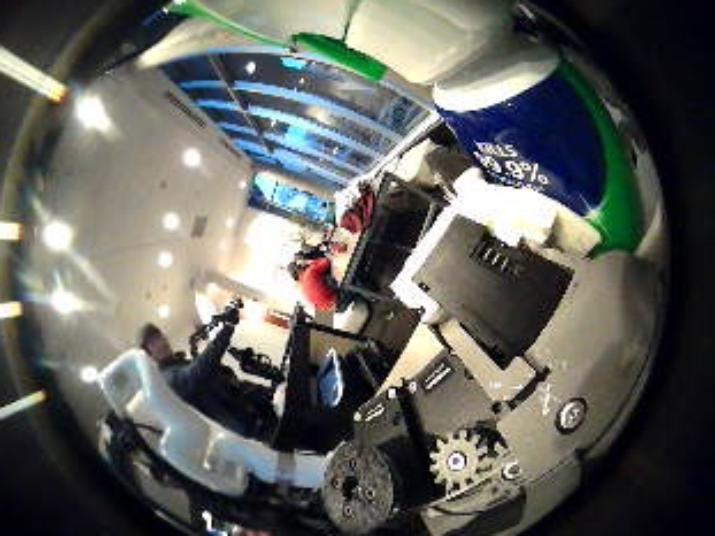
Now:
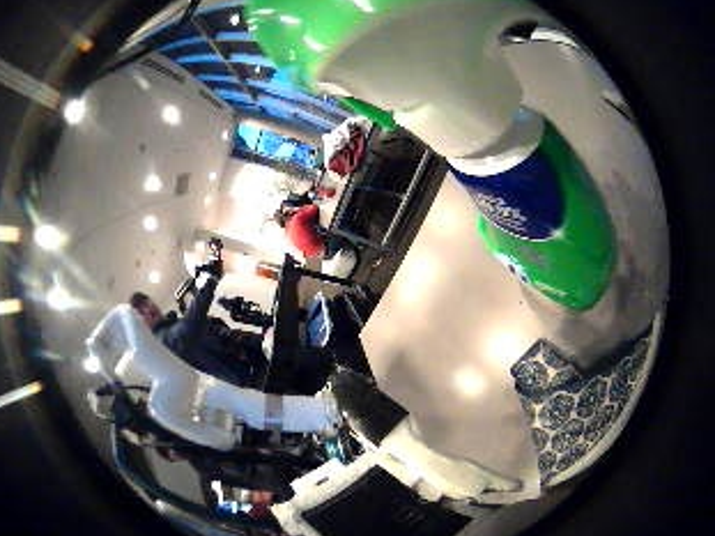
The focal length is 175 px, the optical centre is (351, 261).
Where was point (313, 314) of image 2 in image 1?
[325, 370]
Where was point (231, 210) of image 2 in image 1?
[245, 256]
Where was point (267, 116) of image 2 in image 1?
[283, 169]
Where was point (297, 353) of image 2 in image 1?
[309, 411]
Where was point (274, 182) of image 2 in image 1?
[288, 233]
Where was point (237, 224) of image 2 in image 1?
[251, 270]
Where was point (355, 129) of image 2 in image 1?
[365, 187]
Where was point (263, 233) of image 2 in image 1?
[275, 281]
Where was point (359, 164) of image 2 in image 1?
[370, 221]
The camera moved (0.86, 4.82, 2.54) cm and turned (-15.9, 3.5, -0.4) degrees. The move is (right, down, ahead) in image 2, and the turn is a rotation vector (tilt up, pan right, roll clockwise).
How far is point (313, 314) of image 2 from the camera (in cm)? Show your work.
In image 1: (325, 370)
Lens distortion: too large to triangulate
Estimated depth ≈ 106.0 cm
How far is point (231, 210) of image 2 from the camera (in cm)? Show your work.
In image 1: (245, 256)
Lens distortion: too large to triangulate
Estimated depth ≈ 518.3 cm
